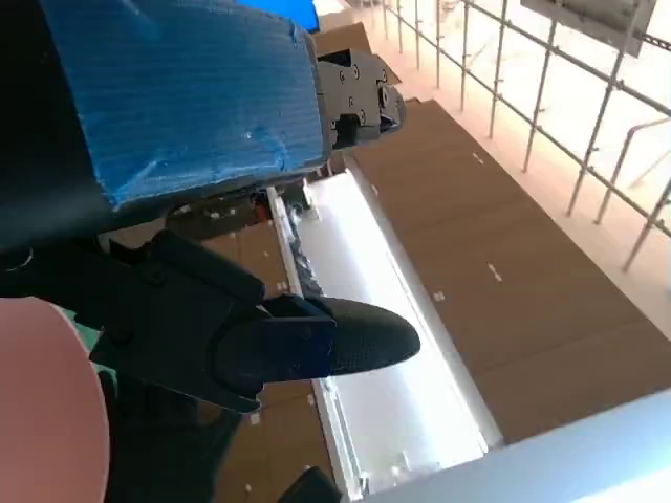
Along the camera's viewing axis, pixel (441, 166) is 2.529 metres out.
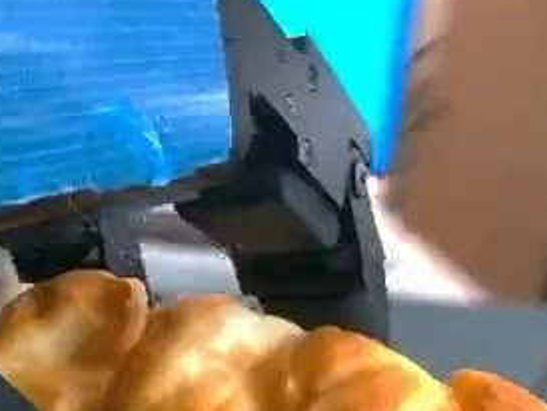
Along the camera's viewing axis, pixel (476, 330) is 0.896 metres out.
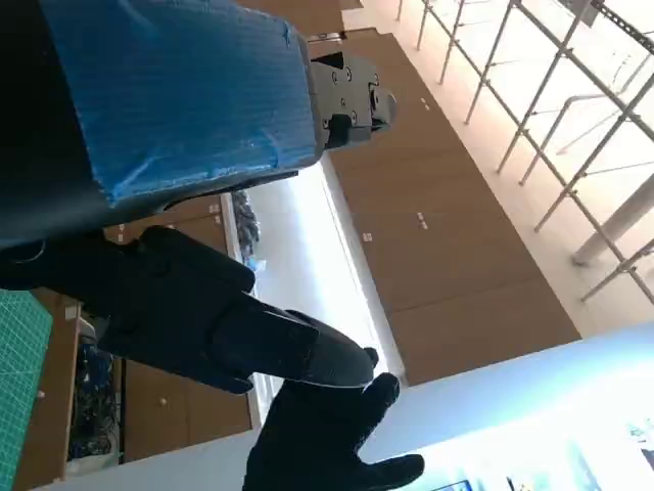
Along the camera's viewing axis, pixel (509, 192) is 2.436 metres out.
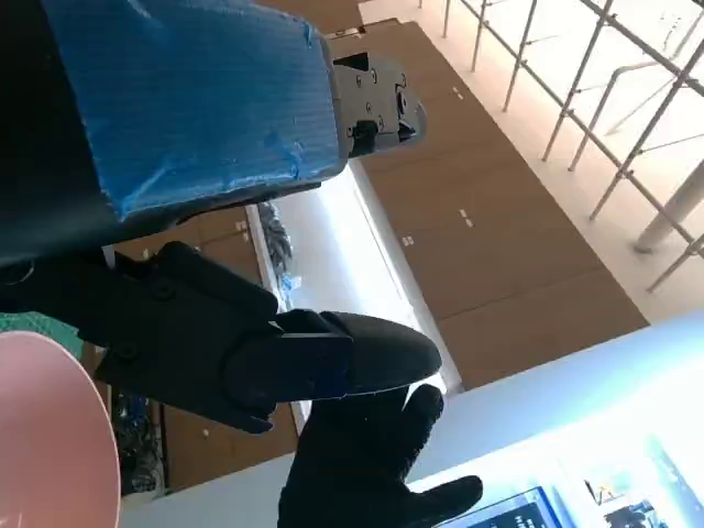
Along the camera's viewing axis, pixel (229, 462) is 1.610 metres out.
